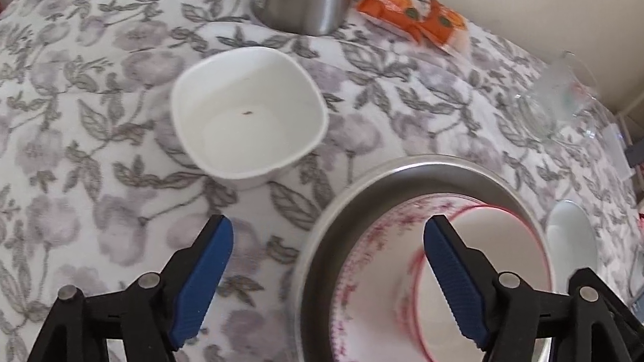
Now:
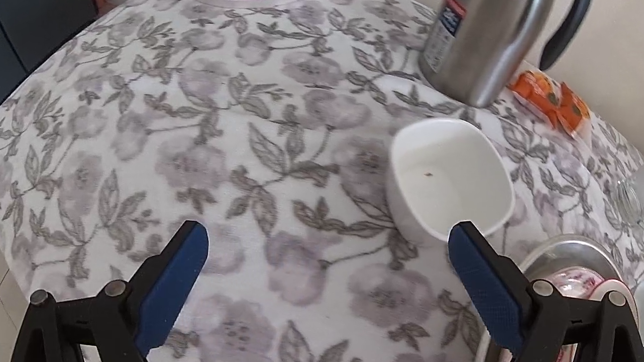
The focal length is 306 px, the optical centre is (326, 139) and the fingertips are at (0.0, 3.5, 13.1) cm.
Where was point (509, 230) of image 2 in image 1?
[357, 159]
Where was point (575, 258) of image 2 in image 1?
[437, 184]
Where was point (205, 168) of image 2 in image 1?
[48, 151]
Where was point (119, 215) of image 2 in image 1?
out of view
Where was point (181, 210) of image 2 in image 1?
[33, 193]
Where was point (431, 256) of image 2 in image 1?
[254, 199]
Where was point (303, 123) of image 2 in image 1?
[124, 87]
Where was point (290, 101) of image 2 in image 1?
[111, 69]
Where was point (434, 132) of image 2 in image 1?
[231, 65]
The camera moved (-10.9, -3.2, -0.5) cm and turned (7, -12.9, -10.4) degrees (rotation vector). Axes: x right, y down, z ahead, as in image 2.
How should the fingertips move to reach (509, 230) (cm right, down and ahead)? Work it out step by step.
Match in image 1: (357, 159)
Lens distortion: too large to triangulate
Depth by eye ~ 26.8 cm
Right of the camera ~ 19.2 cm
Down from the camera ~ 9.5 cm
From the fingertips = (right, down, depth) - fingertips = (19.2, 9.5, 26.8) - (0.0, 3.5, 13.1) = (19.2, 6.0, 13.7) cm
Would the fingertips close on that exact spot? no
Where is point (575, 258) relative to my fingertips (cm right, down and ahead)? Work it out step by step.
Match in image 1: (437, 184)
Lens distortion: too large to triangulate
Depth by eye ~ 19.8 cm
Right of the camera ~ 23.2 cm
Down from the camera ~ 11.1 cm
From the fingertips = (right, down, depth) - fingertips = (23.2, 11.1, 19.8) - (0.0, 3.5, 13.1) = (23.2, 7.6, 6.7) cm
Would the fingertips close on that exact spot? no
